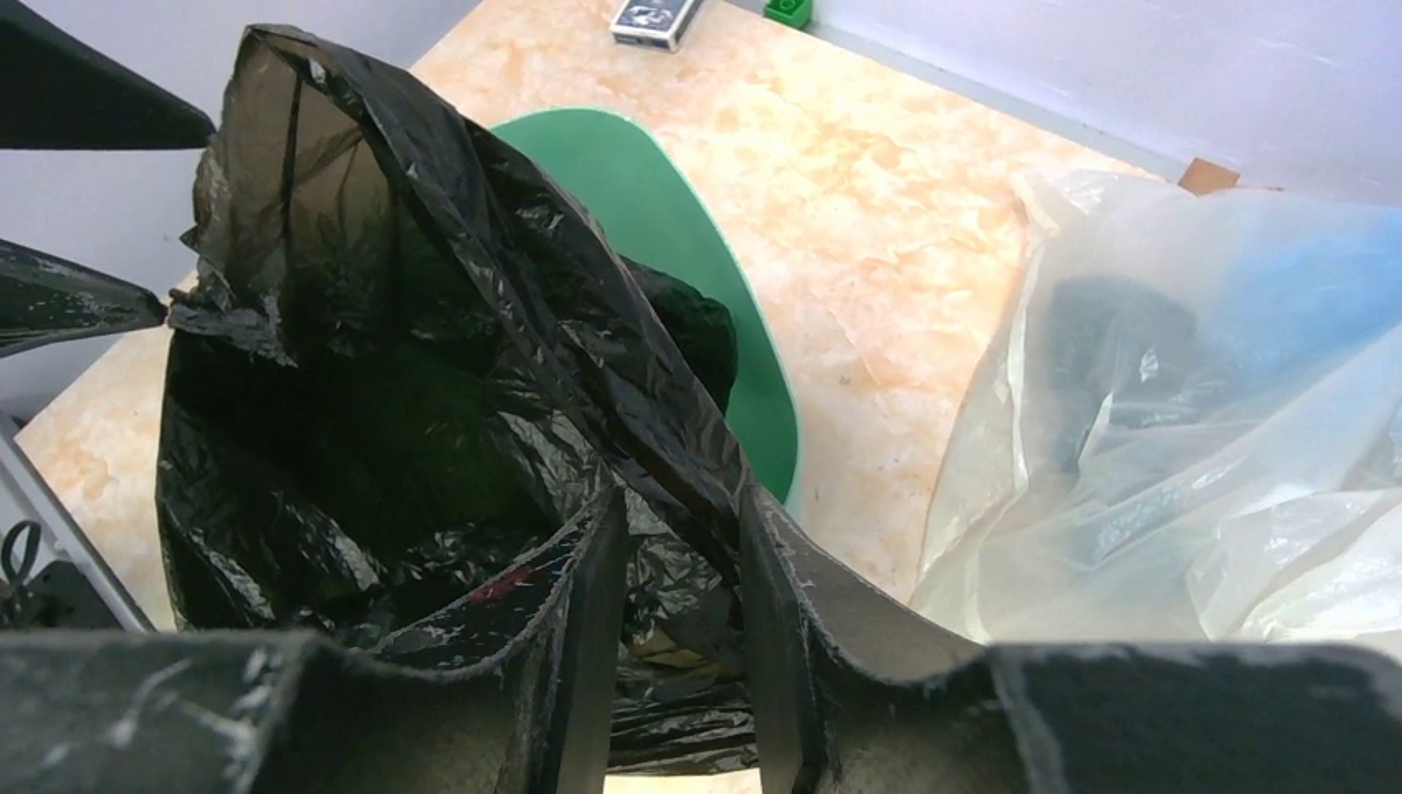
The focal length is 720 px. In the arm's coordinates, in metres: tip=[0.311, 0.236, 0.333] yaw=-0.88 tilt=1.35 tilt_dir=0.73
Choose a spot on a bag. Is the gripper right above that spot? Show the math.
Bag: at (430, 381)
Spot straight below the gripper: (692, 519)
Offset right in the picture ~ -0.096 m
Offset up in the picture ~ 0.065 m
Picture right, in the arm's axes = (cos(yaw), sin(yaw)) = (cos(-0.88), sin(-0.88)) = (0.637, -0.771)
Picture up, in the arm's axes = (-sin(yaw), cos(yaw)) = (0.771, 0.637)
Move = offset right * picture right + offset up * picture up = -0.096 * (0.637, -0.771) + 0.065 * (0.771, 0.637) = (-0.011, 0.115) m
Target = tip + move = (0.311, 0.236) + (-0.011, 0.115) = (0.300, 0.351) m
Distance to move = sqrt((-0.011)**2 + 0.115**2) = 0.116 m
Lined up (within 0.02 m)? 0.116 >= 0.02, so no
